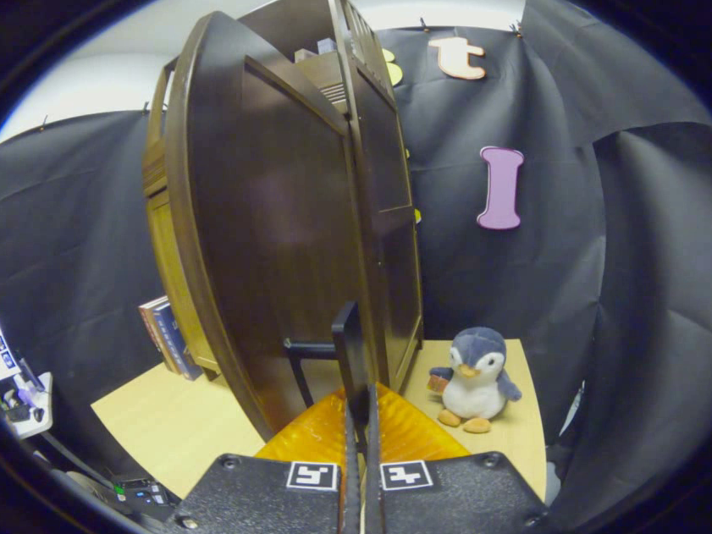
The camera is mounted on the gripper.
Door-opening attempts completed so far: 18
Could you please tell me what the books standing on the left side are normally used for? Reading
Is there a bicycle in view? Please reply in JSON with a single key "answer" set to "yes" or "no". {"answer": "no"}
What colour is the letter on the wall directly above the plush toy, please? Purple
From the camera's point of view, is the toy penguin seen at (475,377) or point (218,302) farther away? toy penguin seen at (475,377)
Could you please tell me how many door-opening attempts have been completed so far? 18 attempts
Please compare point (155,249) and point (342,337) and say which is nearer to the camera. point (342,337)
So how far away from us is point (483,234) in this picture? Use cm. 81
